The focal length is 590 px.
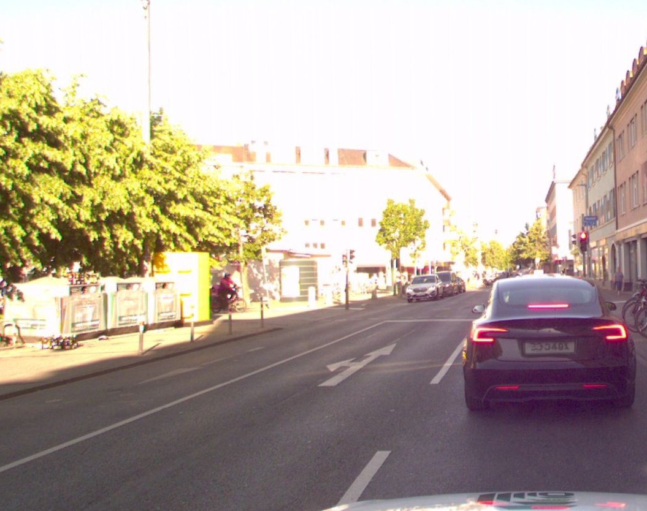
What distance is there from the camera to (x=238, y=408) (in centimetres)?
758

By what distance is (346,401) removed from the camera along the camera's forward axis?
7.27m

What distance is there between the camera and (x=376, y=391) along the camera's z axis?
780cm

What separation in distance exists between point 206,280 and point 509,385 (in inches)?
705

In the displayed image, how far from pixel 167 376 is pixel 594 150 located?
40.8 meters

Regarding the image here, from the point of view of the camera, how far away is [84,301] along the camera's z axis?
17444 mm

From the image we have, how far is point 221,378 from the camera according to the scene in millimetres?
10375

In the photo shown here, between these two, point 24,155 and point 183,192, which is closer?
point 24,155

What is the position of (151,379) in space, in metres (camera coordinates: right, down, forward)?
(-2.60, 2.04, 11.23)

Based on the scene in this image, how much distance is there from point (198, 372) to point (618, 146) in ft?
106

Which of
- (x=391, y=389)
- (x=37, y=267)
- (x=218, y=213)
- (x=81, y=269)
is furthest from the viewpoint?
(x=218, y=213)

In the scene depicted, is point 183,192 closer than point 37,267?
No

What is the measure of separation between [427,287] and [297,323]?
1388cm

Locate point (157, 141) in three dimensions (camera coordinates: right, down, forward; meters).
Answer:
(-5.02, -3.75, 22.71)

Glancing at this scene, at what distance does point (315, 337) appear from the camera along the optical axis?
16.2 metres

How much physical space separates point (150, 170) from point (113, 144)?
3.89 feet

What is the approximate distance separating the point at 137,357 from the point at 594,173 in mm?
42303

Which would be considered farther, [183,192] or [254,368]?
[183,192]

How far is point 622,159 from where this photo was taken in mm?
33041

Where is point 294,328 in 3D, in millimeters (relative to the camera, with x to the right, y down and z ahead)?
(-691, 2348, 20590)

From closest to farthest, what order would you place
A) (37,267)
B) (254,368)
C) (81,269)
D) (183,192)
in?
1. (254,368)
2. (37,267)
3. (81,269)
4. (183,192)

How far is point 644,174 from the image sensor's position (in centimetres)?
2714

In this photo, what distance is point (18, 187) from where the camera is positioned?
17235mm
